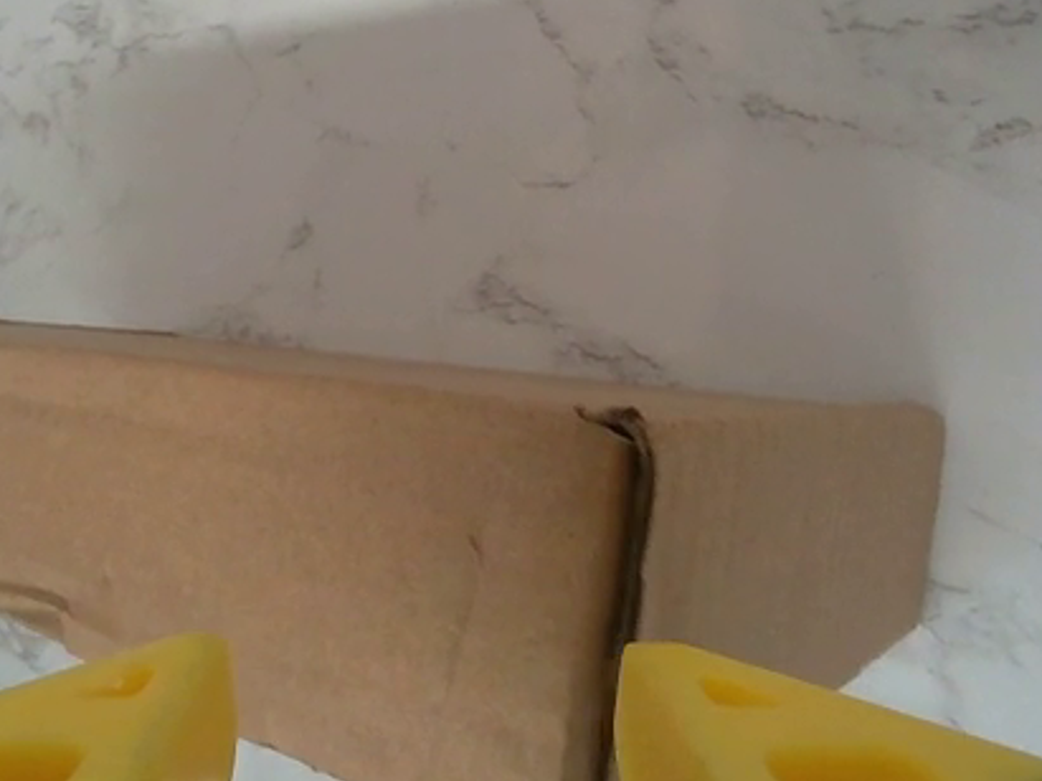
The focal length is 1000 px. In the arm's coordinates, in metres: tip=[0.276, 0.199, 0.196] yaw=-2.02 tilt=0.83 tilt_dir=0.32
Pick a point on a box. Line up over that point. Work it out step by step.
Box: at (429, 548)
Where the gripper would land: (560, 643)
Offset right in the image ≈ -0.018 m
Offset up in the image ≈ 0.010 m
Image right, in the arm's axes = (cos(yaw), sin(yaw)) = (cos(-2.02), sin(-2.02)) = (-0.434, -0.901)
Image up, in the arm's axes = (-sin(yaw), cos(yaw)) = (0.901, -0.434)
Move = offset right × image right + offset up × image up = -0.018 × (-0.434, -0.901) + 0.010 × (0.901, -0.434) = (0.017, 0.012) m
Target = tip + move = (0.276, 0.199) + (0.017, 0.012) = (0.293, 0.211) m
Length of the move = √(0.017² + 0.012²) = 0.021 m
Lined up before moving (within 0.02 m)? 0.021 ≥ 0.02, so no
